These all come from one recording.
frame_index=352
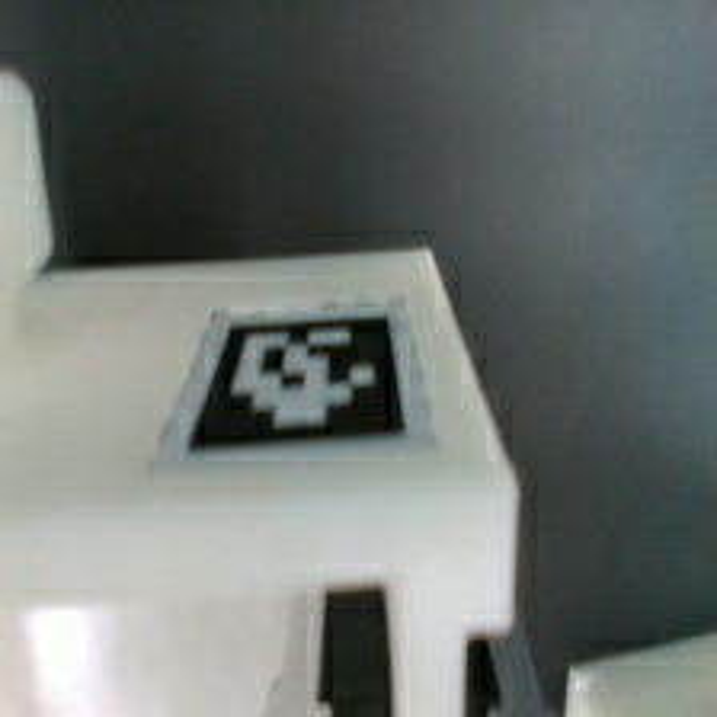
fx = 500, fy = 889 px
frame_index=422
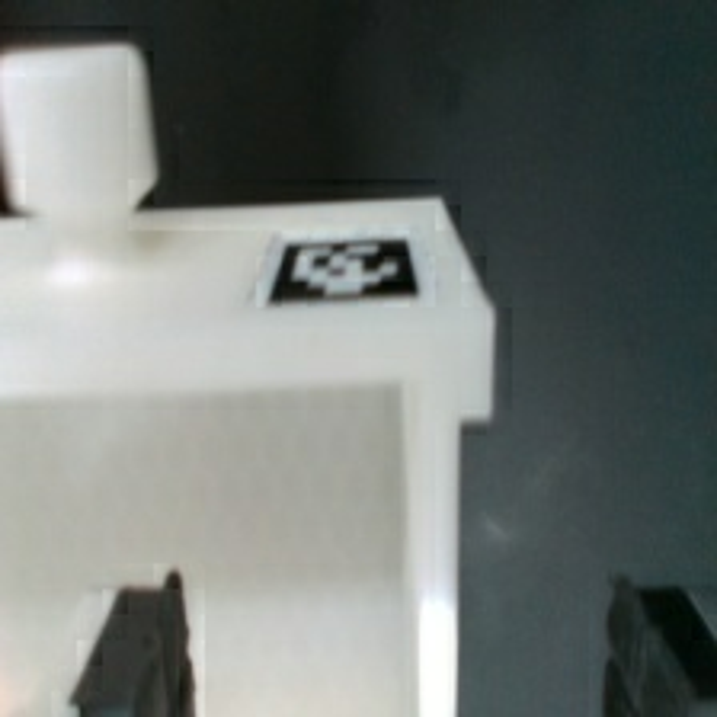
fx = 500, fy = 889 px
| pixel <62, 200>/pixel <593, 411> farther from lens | pixel <593, 411> |
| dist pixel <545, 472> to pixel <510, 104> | 6.7cm |
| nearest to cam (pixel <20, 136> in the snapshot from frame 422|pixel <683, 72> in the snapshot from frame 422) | pixel <20, 136> in the snapshot from frame 422 |
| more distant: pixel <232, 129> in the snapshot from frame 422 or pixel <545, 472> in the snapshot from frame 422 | pixel <545, 472> in the snapshot from frame 422 |
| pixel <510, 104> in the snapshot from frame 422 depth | 13.7cm |
